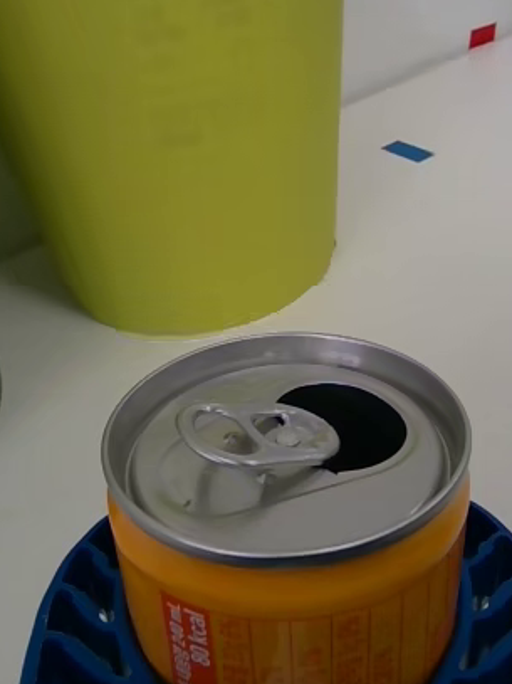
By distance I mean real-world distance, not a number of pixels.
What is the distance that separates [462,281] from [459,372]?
70 millimetres

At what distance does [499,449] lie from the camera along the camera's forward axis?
0.26 meters

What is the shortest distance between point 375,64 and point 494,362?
14.46 inches

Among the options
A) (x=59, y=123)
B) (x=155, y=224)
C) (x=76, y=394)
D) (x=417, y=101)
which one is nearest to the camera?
(x=59, y=123)

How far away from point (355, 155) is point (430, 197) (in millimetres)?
84

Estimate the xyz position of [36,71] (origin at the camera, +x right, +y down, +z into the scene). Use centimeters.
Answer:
(-8.3, -10.2, 24.6)

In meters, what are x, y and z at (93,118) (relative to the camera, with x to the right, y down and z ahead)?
(-0.063, -0.087, 0.255)

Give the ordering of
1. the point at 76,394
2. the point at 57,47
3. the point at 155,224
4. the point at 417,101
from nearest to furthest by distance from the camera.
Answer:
the point at 57,47 → the point at 155,224 → the point at 76,394 → the point at 417,101

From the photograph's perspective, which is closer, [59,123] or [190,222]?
[59,123]

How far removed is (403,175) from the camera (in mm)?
440

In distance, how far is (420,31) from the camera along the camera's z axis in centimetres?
57.3

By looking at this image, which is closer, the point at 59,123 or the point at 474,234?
the point at 59,123

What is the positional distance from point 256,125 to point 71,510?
16.9 centimetres

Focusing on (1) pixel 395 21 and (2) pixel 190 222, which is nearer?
(2) pixel 190 222

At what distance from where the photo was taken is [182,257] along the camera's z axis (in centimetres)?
30.2

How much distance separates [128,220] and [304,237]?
8.9 centimetres

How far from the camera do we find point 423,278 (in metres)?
0.35

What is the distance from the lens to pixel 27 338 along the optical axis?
352 millimetres

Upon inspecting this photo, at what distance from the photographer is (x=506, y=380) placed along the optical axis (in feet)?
0.93

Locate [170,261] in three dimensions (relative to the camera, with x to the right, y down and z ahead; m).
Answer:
(-0.039, -0.037, 0.303)

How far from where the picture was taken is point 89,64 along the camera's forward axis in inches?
9.40

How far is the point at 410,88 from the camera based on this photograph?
56.2cm

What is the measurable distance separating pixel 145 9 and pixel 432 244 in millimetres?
212
